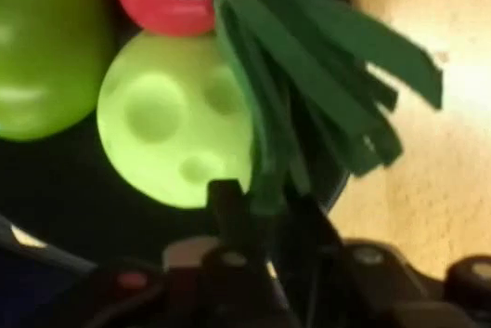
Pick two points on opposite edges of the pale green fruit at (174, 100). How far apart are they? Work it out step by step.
Real span ≈ 5.4 cm
Edge pixels: (174, 37), (174, 206)
Apparent span = 206 - 37 = 169 px
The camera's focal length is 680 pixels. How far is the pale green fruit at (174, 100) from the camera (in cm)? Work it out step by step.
Depth = focal length × real span / apparent span = 680 × 5.4 / 169 = 21.7 cm
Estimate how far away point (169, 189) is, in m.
0.217
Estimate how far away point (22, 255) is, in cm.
199.8
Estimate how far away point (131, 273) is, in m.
0.124
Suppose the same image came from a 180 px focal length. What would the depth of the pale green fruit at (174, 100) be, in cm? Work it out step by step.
Depth = focal length × real span / apparent span = 180 × 5.4 / 169 = 5.8 cm
